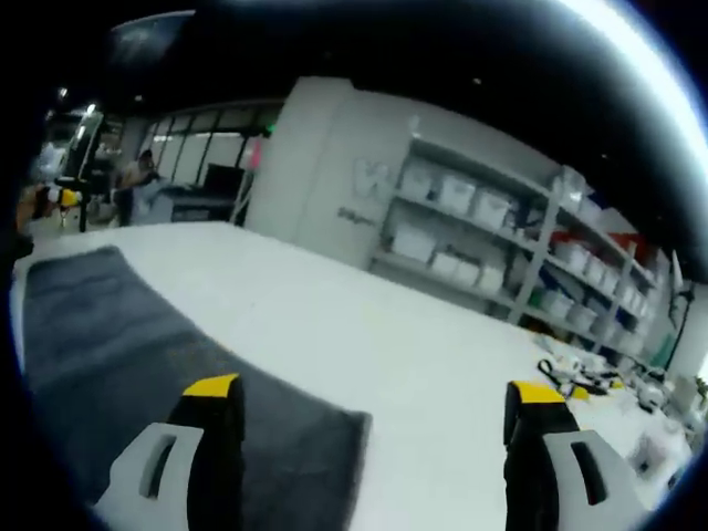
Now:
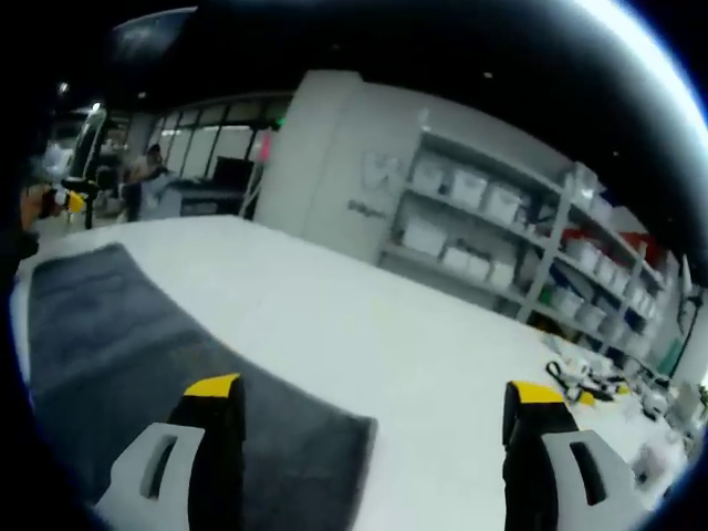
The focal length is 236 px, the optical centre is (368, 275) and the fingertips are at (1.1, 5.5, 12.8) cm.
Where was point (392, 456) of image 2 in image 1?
[387, 451]
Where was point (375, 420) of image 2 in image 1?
[369, 415]
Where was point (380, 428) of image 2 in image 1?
[374, 424]
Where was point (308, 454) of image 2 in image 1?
[303, 449]
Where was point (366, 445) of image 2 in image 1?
[361, 439]
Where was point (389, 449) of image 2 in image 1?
[384, 444]
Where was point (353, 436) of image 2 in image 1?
[348, 431]
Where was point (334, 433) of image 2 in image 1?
[329, 429]
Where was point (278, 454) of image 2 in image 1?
[273, 450]
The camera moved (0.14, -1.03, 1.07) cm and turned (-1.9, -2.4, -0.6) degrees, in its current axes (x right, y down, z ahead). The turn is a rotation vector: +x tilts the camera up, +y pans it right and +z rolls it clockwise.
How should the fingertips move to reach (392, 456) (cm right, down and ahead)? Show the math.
Match in image 1: (387, 451)
Lens distortion: too large to triangulate
Depth by eye ≈ 20.4 cm
Right of the camera ≈ 2.6 cm
Down from the camera ≈ 20.0 cm
From the fingertips = (right, down, depth) − fingertips = (2.6, 20.0, 20.4) − (1.1, 5.5, 12.8) = (1.5, 14.5, 7.6) cm
Would the fingertips close on that exact spot? no
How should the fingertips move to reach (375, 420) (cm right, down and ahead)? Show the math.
Match in image 1: (369, 415)
Lens distortion: too large to triangulate
Depth by eye ≈ 22.0 cm
Right of the camera ≈ 0.8 cm
Down from the camera ≈ 15.7 cm
From the fingertips = (right, down, depth) − fingertips = (0.8, 15.7, 22.0) − (1.1, 5.5, 12.8) = (-0.3, 10.2, 9.2) cm
Would the fingertips close on that exact spot? no
